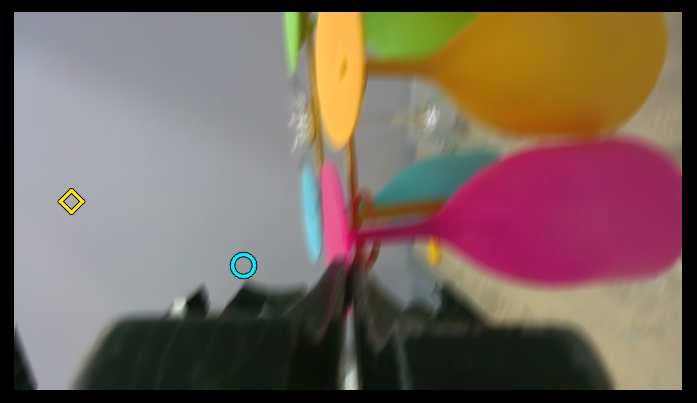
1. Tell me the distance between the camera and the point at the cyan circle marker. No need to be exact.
About 33 in
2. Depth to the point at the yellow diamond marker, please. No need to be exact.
About 28 in
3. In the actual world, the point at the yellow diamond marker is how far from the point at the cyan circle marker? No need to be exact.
About 15 in
